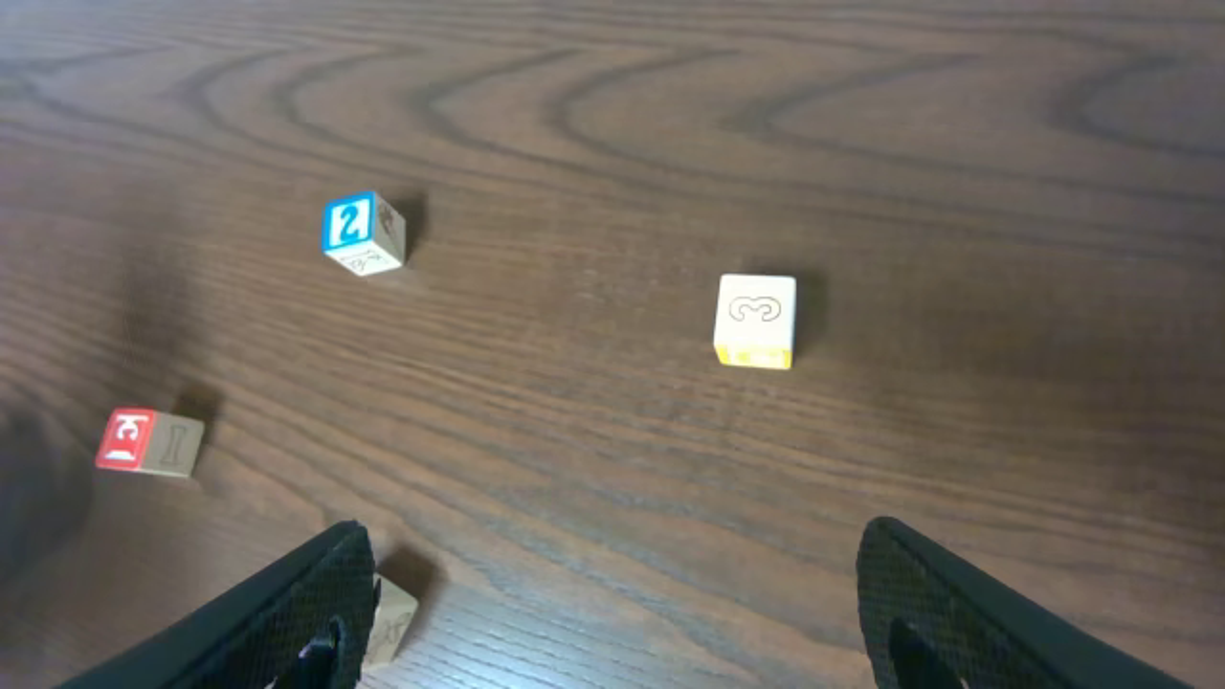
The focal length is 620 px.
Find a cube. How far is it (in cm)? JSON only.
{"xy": [755, 316], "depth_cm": 24.4}
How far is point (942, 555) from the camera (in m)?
0.079
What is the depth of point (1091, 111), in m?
0.263
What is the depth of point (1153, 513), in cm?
21.3
